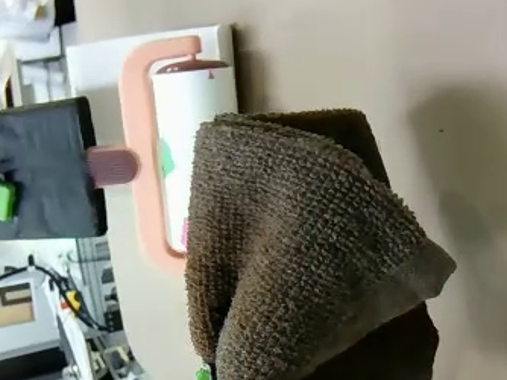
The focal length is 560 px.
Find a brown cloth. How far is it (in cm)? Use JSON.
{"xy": [313, 269], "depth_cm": 12.7}
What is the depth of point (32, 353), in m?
5.668
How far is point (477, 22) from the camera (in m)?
0.168
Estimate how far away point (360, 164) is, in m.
0.130
